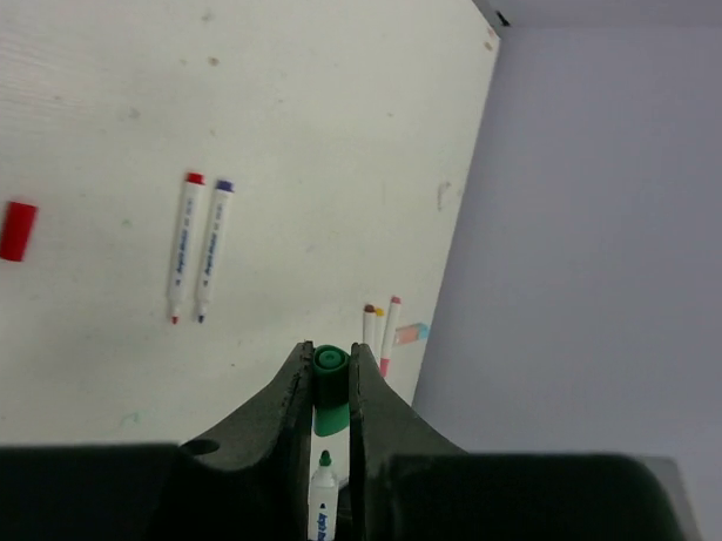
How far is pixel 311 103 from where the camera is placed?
0.405m

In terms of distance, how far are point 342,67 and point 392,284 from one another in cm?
30.3

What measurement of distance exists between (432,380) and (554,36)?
629mm

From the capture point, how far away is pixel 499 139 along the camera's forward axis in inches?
30.81

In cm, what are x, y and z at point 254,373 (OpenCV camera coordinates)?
(-10.3, 9.9, 44.1)

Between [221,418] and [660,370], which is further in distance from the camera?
[660,370]

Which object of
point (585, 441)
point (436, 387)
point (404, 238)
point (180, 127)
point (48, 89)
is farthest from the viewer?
point (436, 387)

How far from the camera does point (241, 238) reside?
380mm

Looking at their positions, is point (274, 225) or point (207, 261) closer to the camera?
point (207, 261)

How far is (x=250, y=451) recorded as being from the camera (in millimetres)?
71

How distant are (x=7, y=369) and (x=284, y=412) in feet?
0.826

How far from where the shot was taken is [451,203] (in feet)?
2.413

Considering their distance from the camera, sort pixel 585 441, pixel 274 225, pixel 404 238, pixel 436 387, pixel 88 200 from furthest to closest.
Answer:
pixel 436 387, pixel 585 441, pixel 404 238, pixel 274 225, pixel 88 200

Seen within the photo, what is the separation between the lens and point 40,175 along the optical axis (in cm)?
24.6

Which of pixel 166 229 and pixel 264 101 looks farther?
pixel 264 101

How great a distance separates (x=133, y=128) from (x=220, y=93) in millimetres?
71

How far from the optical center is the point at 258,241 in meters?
0.397

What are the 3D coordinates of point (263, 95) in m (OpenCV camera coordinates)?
(-0.076, -0.137, 0.358)

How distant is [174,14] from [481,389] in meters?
0.733

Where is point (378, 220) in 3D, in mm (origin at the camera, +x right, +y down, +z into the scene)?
(21, -61, 558)

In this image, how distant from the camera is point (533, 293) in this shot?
0.764 m

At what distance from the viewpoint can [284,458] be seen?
0.078 metres

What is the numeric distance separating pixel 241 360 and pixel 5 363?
0.624 feet
